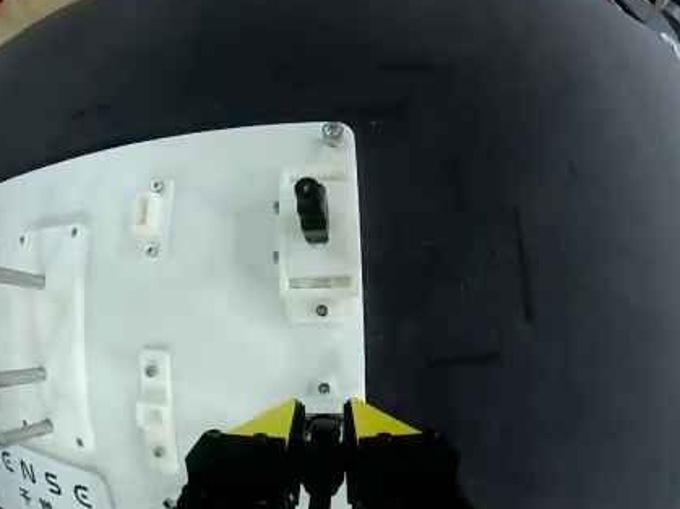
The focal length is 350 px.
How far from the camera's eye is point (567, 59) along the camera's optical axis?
186mm

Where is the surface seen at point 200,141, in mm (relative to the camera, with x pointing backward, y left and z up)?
(-155, 69, 57)

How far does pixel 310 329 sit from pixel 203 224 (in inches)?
2.66

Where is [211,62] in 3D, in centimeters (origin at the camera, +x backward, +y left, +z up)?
(-17.5, 7.7, 11.8)

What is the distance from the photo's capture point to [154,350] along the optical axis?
134 mm

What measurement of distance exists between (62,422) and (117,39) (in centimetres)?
26.2

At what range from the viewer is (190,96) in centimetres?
16.9

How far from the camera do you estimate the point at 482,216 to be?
15.8 centimetres

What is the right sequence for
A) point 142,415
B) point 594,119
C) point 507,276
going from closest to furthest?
point 142,415 < point 507,276 < point 594,119

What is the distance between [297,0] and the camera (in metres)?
0.19

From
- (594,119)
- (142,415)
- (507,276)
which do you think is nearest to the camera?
(142,415)

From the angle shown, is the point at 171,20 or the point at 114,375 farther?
the point at 171,20

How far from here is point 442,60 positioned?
177 mm

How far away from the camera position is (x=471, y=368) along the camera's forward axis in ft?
0.47

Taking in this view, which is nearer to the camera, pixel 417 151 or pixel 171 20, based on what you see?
pixel 417 151

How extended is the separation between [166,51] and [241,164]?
4.71 inches

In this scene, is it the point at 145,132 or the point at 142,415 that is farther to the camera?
the point at 145,132

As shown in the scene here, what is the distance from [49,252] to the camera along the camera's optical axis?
0.449 ft

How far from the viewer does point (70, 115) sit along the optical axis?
0.17m

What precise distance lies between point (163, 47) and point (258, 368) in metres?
0.21

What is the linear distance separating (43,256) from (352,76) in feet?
0.65

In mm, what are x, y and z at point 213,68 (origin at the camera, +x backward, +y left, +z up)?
(-173, 74, 112)

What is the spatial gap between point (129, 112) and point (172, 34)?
6.8 cm
